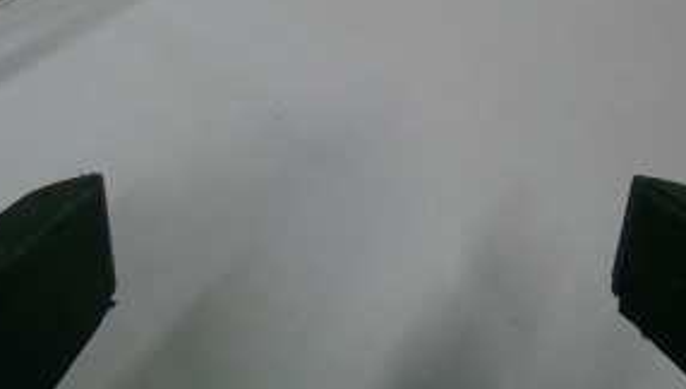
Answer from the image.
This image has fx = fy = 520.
(1) Please estimate how far the surface at (437, 18) lies from the surface at (356, 80). [cm]
Solution: 4.6 cm
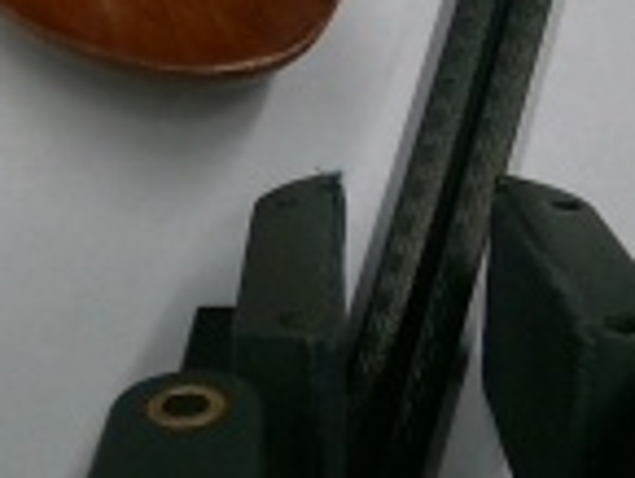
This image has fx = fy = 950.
(2) Please estimate how far the surface at (54, 15) lies from the surface at (628, 410). [cm]
Solution: 8.0 cm
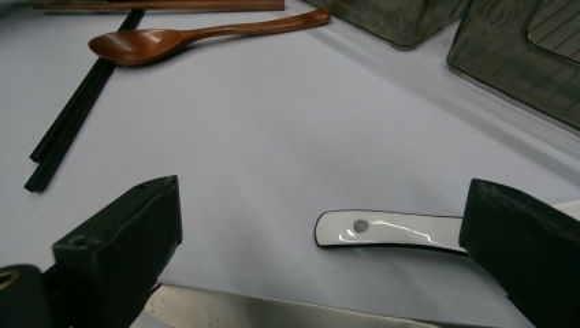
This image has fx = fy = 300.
(3) Please estimate how far the surface at (326, 252) lies from the surface at (289, 200). [cm]
Solution: 3.1 cm
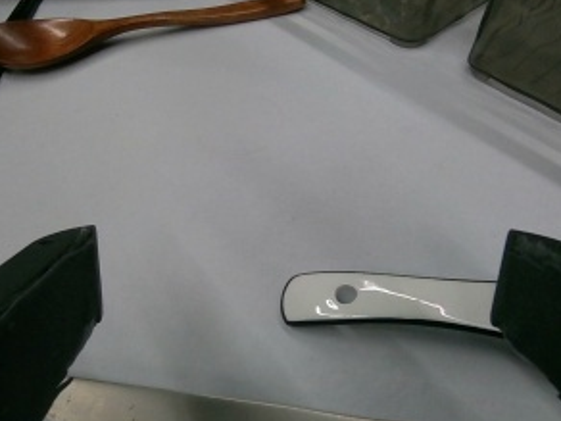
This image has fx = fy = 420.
(4) Please estimate how far the surface at (435, 45) lies from the surface at (450, 371). [cm]
Solution: 15.7 cm
